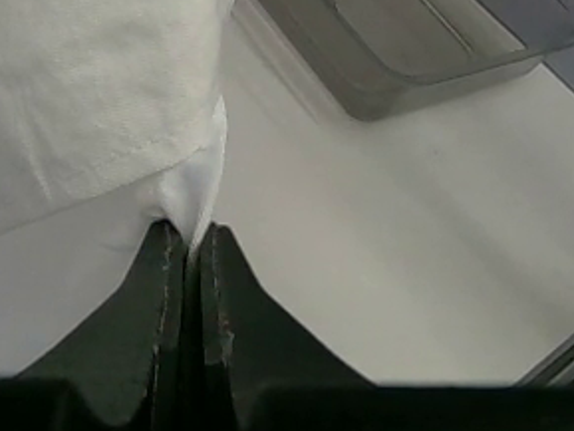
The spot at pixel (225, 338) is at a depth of 3.5 inches.
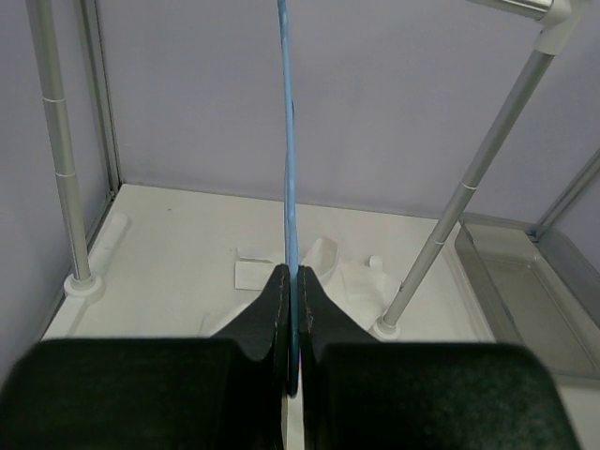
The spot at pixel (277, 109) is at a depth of 31.3 inches.
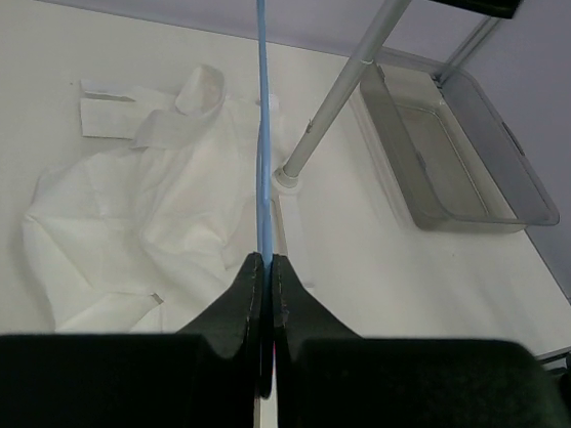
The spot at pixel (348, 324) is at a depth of 21.5 inches.
